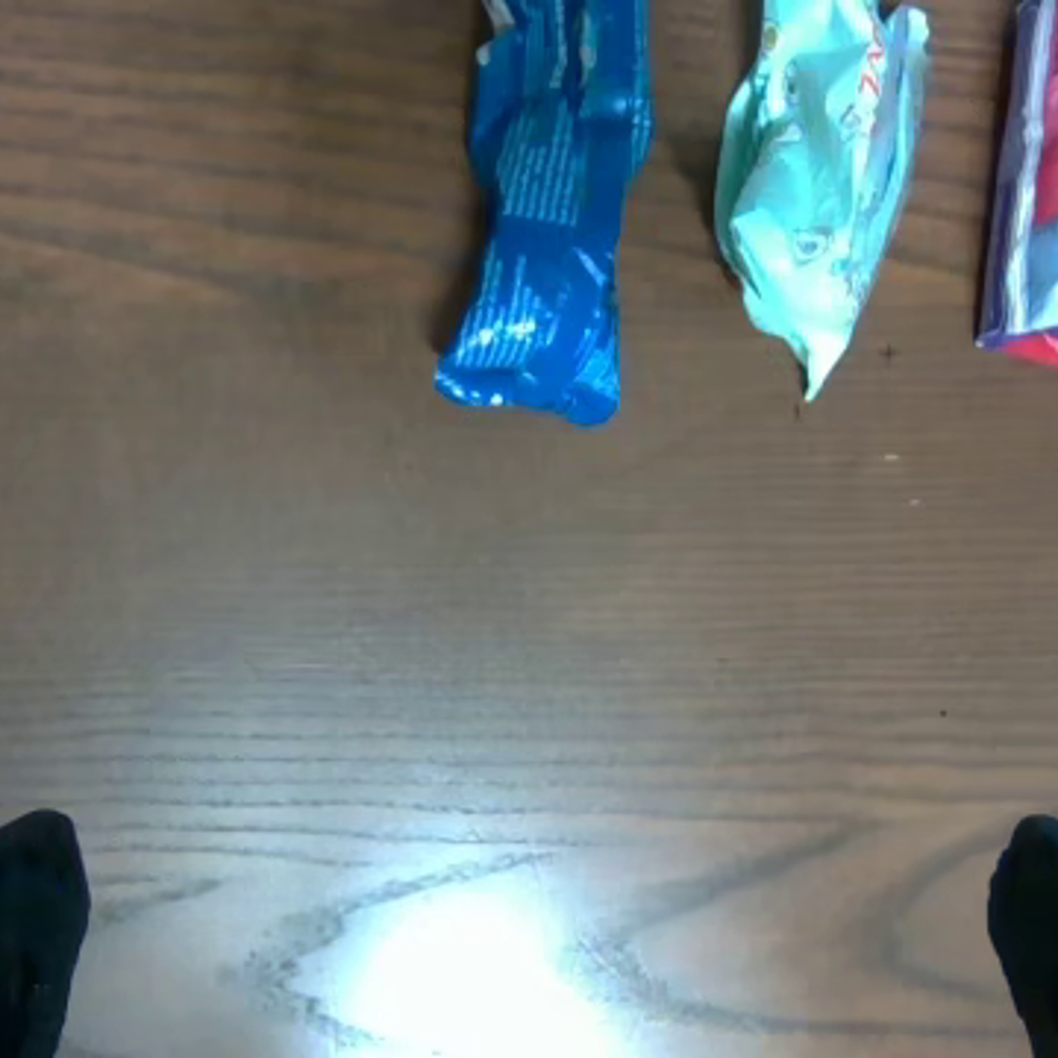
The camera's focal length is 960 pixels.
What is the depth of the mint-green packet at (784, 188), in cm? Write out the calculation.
Actual span ≈ 5.7 cm
Edge pixels: (719, 177), (901, 210)
Span in the image = √((901 - 719)² + (210 - 177)²) = 185 px
Distance = focal length × actual span / span in the image = 960 × 5.7 / 185 = 29.6 cm
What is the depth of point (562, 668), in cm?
31.2
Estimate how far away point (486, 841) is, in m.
0.311
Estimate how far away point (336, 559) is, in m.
0.299
